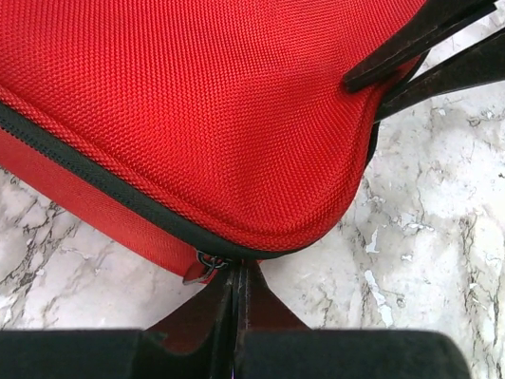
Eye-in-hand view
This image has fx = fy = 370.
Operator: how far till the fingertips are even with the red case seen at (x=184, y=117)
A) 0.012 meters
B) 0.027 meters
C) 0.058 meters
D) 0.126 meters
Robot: B
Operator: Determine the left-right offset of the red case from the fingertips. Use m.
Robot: 0.017 meters to the left.
